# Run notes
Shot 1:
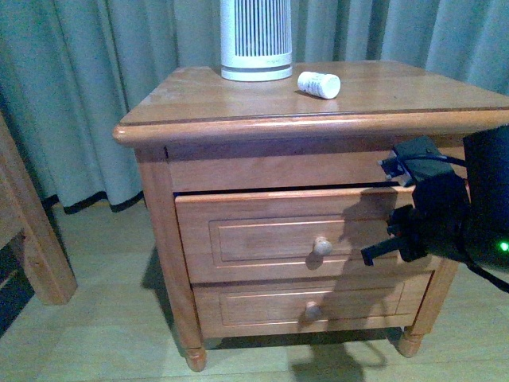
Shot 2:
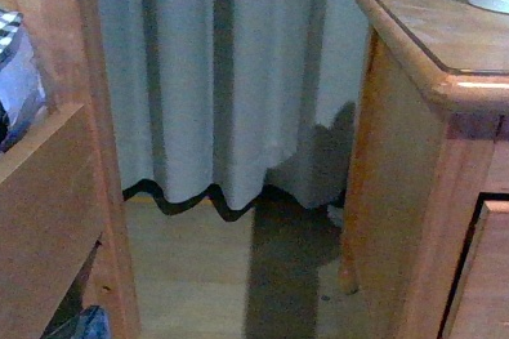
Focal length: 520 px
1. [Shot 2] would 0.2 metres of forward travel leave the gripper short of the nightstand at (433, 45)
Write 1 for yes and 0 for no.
1
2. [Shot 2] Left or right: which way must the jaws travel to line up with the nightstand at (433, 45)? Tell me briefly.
To reach the nightstand at (433, 45), the hand has to go right.
